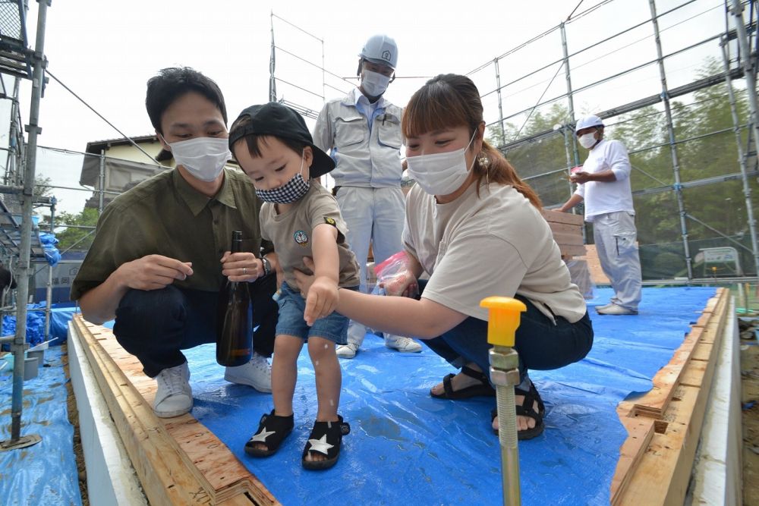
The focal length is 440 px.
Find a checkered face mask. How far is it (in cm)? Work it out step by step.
Position in the image: (287, 190)
Edge pixels: (261, 199), (309, 181)
Size in the image = sqrt((309 - 261)^2 + (199 - 181)^2) = 51 px
Actual size ≈ 11.5 cm
Distance from the camera = focal length * actual size / size in the image = 440 * 11.5 / 51 = 99.2 cm
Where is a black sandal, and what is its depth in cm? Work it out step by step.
Position in the image: (468, 390)
Edge pixels: (429, 392), (489, 384)
Size in the image = sqrt((489 - 429)^2 + (392 - 384)^2) = 61 px
Actual size ≈ 15.1 cm
Distance from the camera = focal length * actual size / size in the image = 440 * 15.1 / 61 = 108.9 cm
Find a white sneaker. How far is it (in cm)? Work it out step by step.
Position in the image: (173, 392)
Edge pixels: (167, 417), (179, 366)
Size in the image = sqrt((179 - 167)^2 + (417 - 366)^2) = 52 px
Actual size ≈ 12.4 cm
Distance from the camera = focal length * actual size / size in the image = 440 * 12.4 / 52 = 104.9 cm
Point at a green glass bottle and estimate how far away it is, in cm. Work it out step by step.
Position in the image: (234, 319)
Edge pixels: (233, 366), (236, 231)
Size in the image = sqrt((236 - 233)^2 + (366 - 231)^2) = 135 px
Actual size ≈ 34.0 cm
Distance from the camera = focal length * actual size / size in the image = 440 * 34.0 / 135 = 110.8 cm
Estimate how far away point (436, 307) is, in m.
0.78
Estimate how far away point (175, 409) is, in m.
1.01
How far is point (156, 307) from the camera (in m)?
1.00
